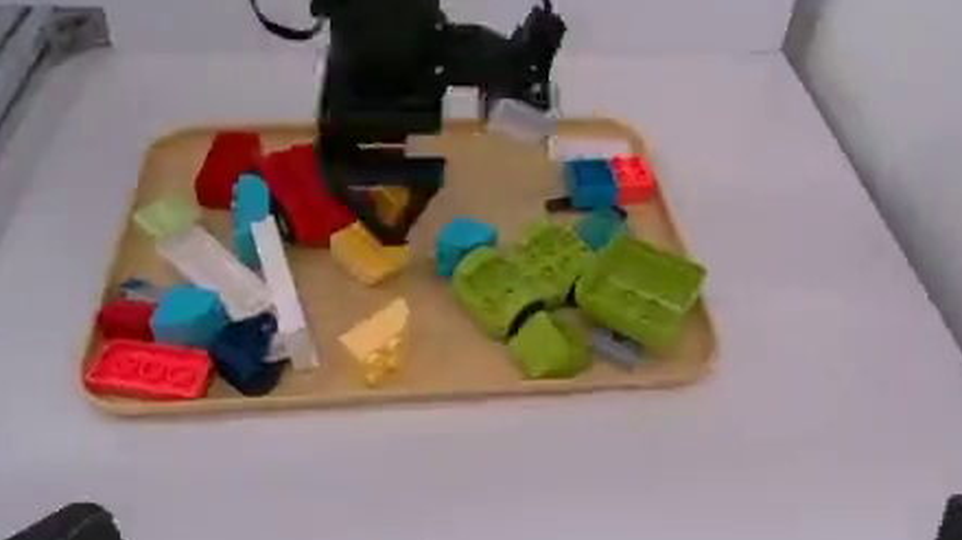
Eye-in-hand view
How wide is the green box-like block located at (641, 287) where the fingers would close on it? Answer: Close to 6.4 centimeters.
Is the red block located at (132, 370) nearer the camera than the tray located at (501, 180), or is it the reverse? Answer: The red block is nearer.
